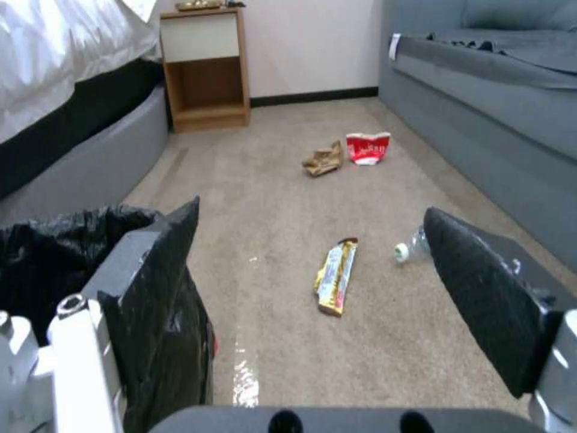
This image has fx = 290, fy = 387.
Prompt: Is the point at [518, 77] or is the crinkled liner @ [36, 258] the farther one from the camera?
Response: point at [518, 77]

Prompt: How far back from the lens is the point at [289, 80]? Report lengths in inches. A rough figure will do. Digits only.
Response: 72

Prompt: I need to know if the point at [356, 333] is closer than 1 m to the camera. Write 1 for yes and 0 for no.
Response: 1

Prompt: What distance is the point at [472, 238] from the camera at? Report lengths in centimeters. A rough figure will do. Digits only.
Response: 10

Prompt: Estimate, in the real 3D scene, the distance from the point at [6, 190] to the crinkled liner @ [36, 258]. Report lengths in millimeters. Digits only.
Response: 445

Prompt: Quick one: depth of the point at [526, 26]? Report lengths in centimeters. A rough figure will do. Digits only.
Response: 120

